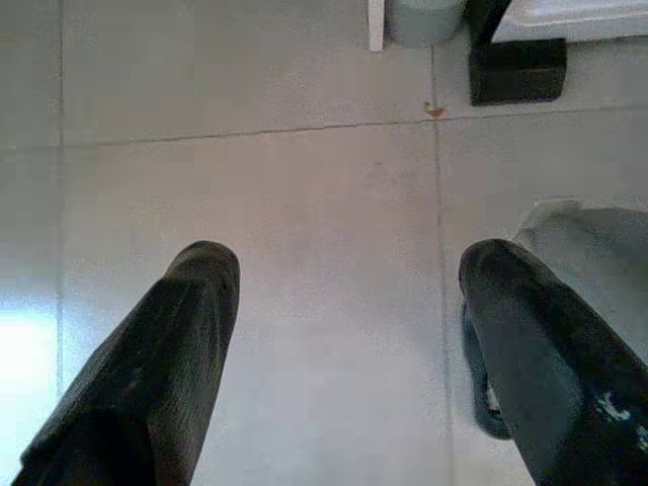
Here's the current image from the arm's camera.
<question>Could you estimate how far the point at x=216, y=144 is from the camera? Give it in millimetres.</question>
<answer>approximately 619 millimeters</answer>
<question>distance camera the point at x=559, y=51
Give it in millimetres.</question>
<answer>approximately 538 millimeters</answer>
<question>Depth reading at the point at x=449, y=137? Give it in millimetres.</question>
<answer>approximately 590 millimeters</answer>
